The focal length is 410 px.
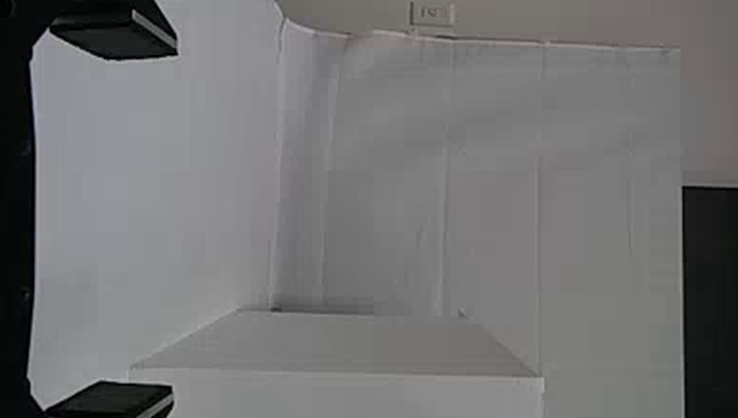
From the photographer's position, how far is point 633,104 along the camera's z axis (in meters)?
1.026

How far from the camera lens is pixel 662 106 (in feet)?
3.367

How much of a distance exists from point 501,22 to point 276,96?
68.0cm

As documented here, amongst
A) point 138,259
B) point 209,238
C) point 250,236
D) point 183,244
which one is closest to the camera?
point 138,259

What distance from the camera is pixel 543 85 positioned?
1032 mm

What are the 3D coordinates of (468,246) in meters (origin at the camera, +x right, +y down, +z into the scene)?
(0.242, 0.091, 0.993)

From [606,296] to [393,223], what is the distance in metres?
0.547

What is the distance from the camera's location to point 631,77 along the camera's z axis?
1033mm

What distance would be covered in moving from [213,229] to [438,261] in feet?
1.826

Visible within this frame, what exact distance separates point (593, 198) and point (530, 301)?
0.301 m

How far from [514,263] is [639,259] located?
12.26 inches

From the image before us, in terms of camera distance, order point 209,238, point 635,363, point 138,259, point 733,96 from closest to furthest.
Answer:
1. point 138,259
2. point 209,238
3. point 635,363
4. point 733,96

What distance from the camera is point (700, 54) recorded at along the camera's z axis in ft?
3.751

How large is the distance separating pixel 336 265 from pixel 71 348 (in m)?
0.683

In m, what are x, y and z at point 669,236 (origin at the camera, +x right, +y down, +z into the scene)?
(0.746, 0.069, 0.995)

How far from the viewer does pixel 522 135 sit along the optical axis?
40.14 inches

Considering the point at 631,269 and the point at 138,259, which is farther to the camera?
the point at 631,269

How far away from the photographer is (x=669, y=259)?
3.247 feet

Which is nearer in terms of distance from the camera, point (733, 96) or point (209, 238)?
point (209, 238)

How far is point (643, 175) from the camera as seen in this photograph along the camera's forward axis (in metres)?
1.009

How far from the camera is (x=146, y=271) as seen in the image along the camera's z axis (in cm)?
43.2

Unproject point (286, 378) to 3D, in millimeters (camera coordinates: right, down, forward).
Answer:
(-80, 165, 399)

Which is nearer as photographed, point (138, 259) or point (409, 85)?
point (138, 259)
